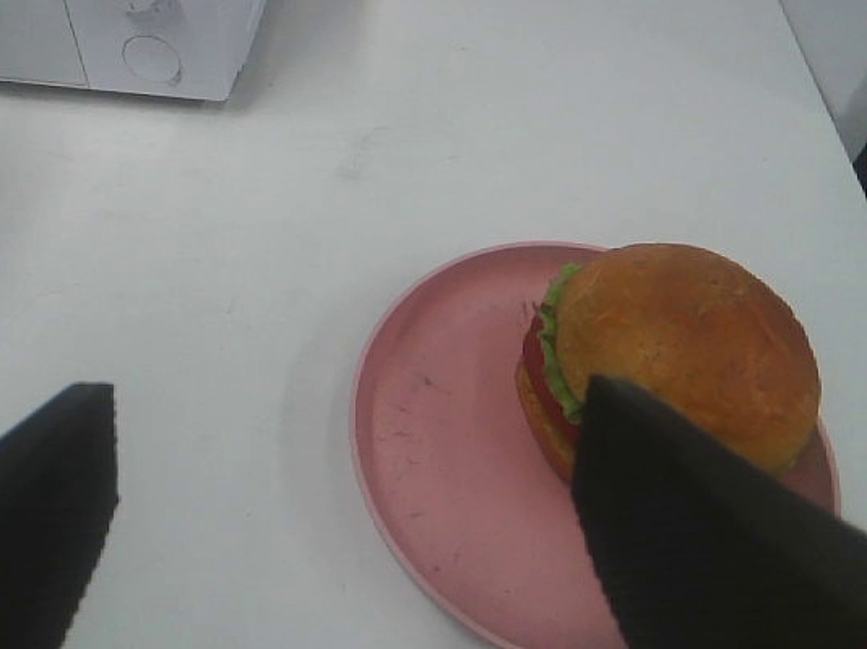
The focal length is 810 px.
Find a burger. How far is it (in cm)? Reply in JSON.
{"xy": [681, 348], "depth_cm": 30.6}
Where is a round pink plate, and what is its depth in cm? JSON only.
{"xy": [445, 438], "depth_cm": 38.4}
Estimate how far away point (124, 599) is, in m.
0.339
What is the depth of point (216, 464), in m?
0.379
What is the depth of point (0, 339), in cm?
42.3
